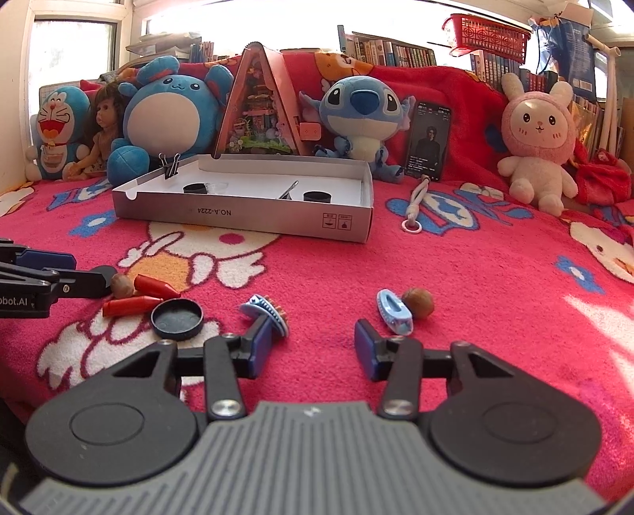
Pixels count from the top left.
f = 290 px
Looking at this photo, what's the depth of point (295, 345)?
a) 73.4 cm b) 7.6 cm c) 34.5 cm d) 16.2 cm
d) 16.2 cm
Determine whether point (336, 372) or point (370, 139) is closer to the camera.
a) point (370, 139) b) point (336, 372)
b) point (336, 372)
What's the camera's distance to point (154, 357)?
a) 7.8 cm b) 28.8 cm c) 15.0 cm
a) 7.8 cm
Is point (502, 408) in excess of 8 cm from the lens?
a) No b) Yes
a) No
Distance from camera: which is greater, point (212, 302) or point (363, 115)?
a) point (212, 302) b) point (363, 115)
b) point (363, 115)
